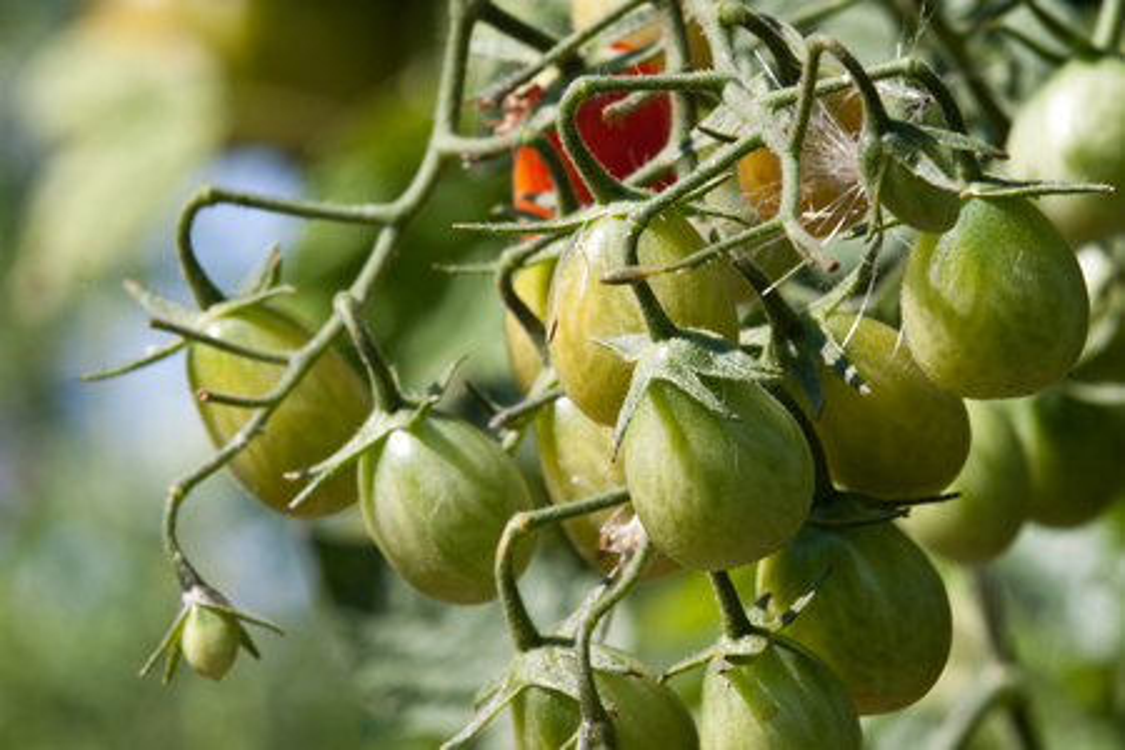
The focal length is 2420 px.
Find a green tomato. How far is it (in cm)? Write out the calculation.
Location: (291, 418)
Edge pixels: (226, 316), (336, 511)
Apparent size = √((336 − 226)² + (511 − 316)²) = 224 px
Physical size ≈ 3.6 cm
Depth = focal length × physical size / apparent size = 2420 × 3.6 / 224 = 38.9 cm
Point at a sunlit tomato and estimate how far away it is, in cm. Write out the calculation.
Location: (621, 306)
Edge pixels: (558, 381), (696, 231)
Apparent size = √((696 − 558)² + (381 − 231)²) = 204 px
Physical size ≈ 2.8 cm
Depth = focal length × physical size / apparent size = 2420 × 2.8 / 204 = 33.2 cm
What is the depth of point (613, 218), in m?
0.331
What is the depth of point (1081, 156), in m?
0.396
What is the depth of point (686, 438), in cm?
32.0
